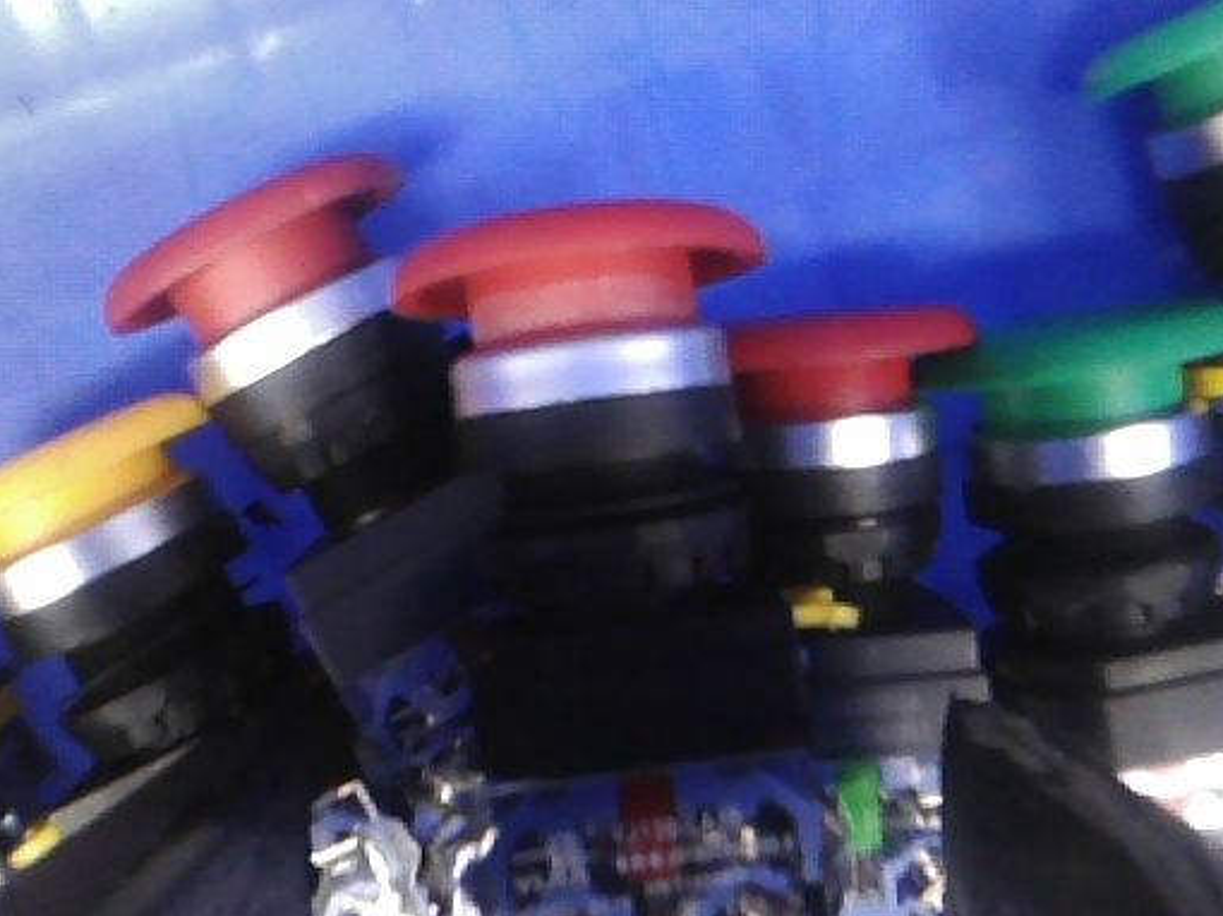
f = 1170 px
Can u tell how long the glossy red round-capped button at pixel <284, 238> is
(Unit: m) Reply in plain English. Lengthwise, the glossy red round-capped button at pixel <284, 238> comes in at around 0.037 meters.
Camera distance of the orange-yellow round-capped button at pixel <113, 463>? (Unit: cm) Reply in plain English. The depth of the orange-yellow round-capped button at pixel <113, 463> is 13.2 centimeters.
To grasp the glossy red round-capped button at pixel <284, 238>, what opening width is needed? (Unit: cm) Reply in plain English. Side to side, the width of the glossy red round-capped button at pixel <284, 238> is about 1.2 centimeters.
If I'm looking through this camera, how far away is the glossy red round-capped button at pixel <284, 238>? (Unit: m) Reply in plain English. Along the camera's viewing axis, the glossy red round-capped button at pixel <284, 238> is 0.130 meters out.
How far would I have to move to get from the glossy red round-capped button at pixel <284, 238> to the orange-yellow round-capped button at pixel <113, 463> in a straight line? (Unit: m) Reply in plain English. The estimated distance from the orange-yellow round-capped button at pixel <113, 463> to the glossy red round-capped button at pixel <284, 238> is 0.031 meters.
